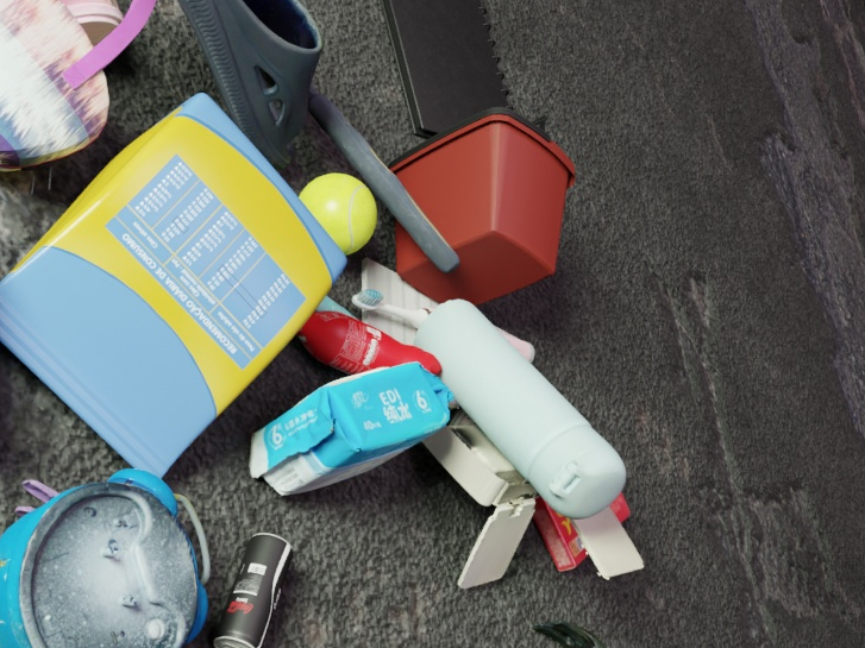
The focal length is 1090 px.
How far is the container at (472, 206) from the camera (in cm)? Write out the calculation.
Edge pixels: (482, 116), (482, 304)
Real size across the line of sight ≈ 16.6 cm
Size in the image = 304 - 116 = 188 px
Distance from the camera = focal length * real size / size in the image = 1090 * 16.6 / 188 = 96.2 cm
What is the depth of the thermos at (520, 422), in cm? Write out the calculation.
Edge pixels: (427, 316), (609, 505)
Real size across the line of sight ≈ 20.7 cm
Size in the image = sqrt((609 - 427)^2 + (505 - 316)^2) = 262 px
Distance from the camera = focal length * real size / size in the image = 1090 * 20.7 / 262 = 86.1 cm
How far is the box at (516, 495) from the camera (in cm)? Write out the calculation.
Edge pixels: (427, 440), (642, 567)
Real size across the line of sight ≈ 20.8 cm
Size in the image = sqrt((642 - 427)^2 + (567 - 440)^2) = 250 px
Distance from the camera = focal length * real size / size in the image = 1090 * 20.8 / 250 = 90.7 cm
